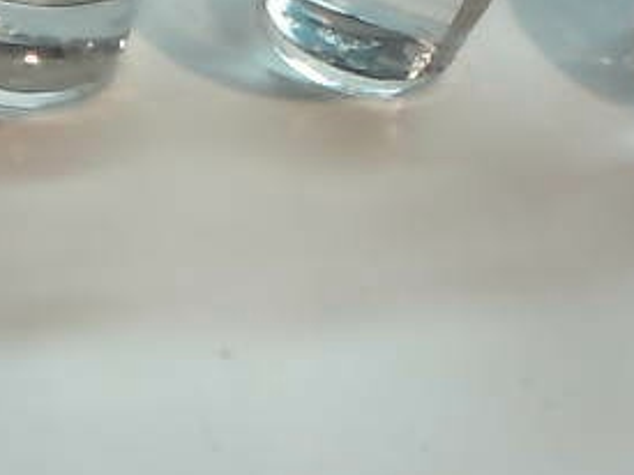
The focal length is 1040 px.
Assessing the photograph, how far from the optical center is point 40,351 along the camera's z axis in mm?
230

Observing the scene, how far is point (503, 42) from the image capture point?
14.28 inches

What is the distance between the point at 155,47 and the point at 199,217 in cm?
6.8

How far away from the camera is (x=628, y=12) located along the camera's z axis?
39.7 cm

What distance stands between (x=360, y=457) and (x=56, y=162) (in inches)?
4.29

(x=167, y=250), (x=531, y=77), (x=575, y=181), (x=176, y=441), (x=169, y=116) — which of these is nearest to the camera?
(x=176, y=441)

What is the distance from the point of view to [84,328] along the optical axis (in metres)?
0.238

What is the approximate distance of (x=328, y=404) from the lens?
245 millimetres

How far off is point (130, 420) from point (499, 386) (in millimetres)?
93

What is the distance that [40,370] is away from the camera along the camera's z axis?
0.227m

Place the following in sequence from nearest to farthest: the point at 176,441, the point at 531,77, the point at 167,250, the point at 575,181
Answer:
the point at 176,441
the point at 167,250
the point at 575,181
the point at 531,77

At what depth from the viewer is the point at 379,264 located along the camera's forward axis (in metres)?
0.279

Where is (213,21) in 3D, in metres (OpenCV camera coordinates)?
(-0.032, -0.067, 0.326)

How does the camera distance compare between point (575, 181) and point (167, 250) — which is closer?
point (167, 250)

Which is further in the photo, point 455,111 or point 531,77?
point 531,77

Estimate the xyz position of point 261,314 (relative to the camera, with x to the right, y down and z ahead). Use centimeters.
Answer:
(-1.4, 1.9, 25.6)

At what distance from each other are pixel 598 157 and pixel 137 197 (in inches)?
5.85

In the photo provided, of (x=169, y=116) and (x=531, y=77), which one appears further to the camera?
(x=531, y=77)

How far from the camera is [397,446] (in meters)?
0.243

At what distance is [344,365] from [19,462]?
8.2 centimetres

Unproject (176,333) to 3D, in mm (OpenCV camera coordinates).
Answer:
(-33, 23, 245)

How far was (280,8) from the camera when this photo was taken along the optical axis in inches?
12.53

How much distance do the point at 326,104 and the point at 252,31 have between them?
37mm
